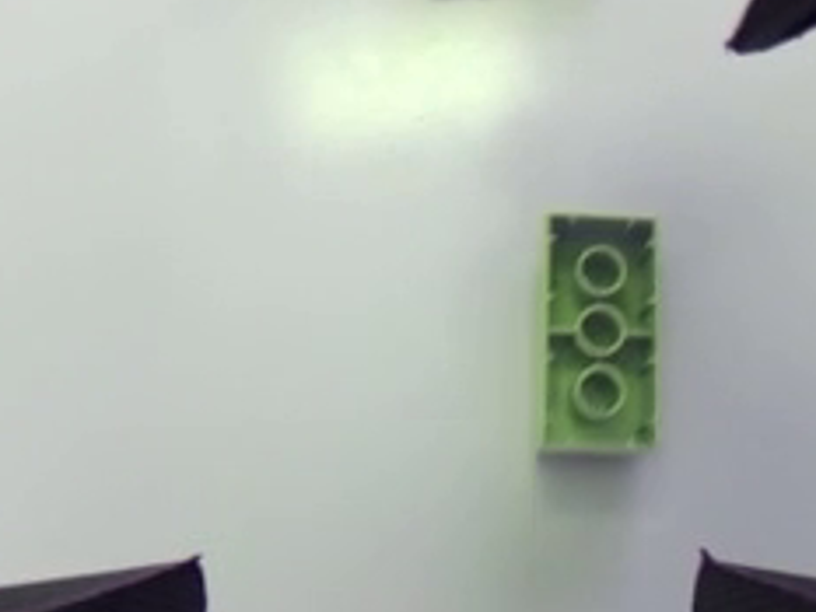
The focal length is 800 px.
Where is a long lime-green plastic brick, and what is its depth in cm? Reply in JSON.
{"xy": [600, 246], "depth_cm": 21.1}
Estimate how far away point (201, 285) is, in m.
0.23
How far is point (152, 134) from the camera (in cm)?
24.2
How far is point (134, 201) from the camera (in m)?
0.24
